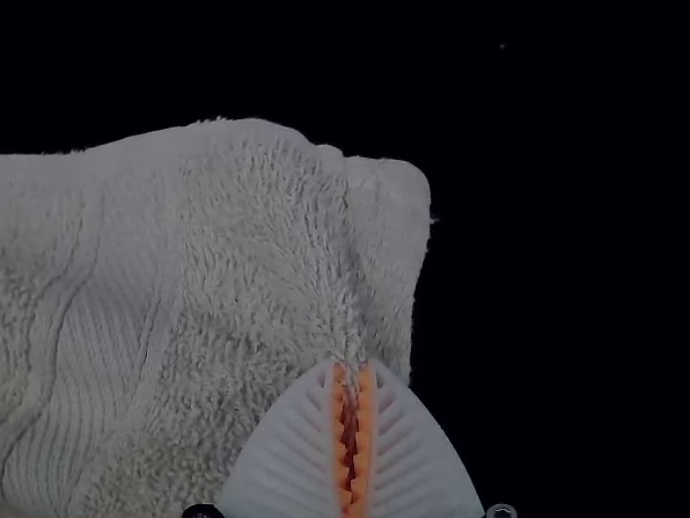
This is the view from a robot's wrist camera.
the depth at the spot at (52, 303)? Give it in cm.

15.3 cm.

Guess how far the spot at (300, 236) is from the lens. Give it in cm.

15.9 cm.

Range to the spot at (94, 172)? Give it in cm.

17.4 cm.

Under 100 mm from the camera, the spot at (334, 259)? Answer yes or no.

No.

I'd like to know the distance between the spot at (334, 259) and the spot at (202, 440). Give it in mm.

54 mm.

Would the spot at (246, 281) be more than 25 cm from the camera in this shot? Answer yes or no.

No.

